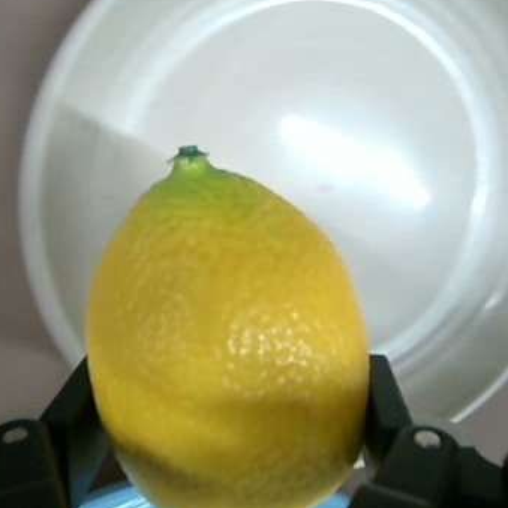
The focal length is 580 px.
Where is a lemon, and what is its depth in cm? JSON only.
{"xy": [228, 357], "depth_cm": 10.6}
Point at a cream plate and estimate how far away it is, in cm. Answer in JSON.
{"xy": [354, 57], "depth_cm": 19.6}
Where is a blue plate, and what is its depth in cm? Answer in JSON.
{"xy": [117, 507], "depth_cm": 18.9}
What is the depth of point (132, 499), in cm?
19.0
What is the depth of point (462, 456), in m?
0.110
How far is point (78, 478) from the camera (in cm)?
12.6
